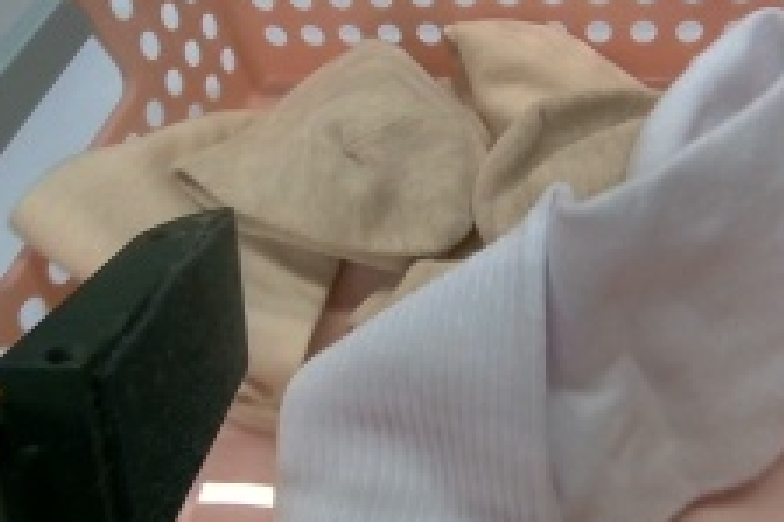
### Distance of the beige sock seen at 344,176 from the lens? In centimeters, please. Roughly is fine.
21 cm

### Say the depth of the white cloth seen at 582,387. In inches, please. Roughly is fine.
6 in

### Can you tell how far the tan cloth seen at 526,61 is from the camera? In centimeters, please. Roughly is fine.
24 cm

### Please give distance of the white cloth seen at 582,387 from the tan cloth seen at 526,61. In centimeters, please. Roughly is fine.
12 cm

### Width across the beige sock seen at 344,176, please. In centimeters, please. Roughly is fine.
7 cm

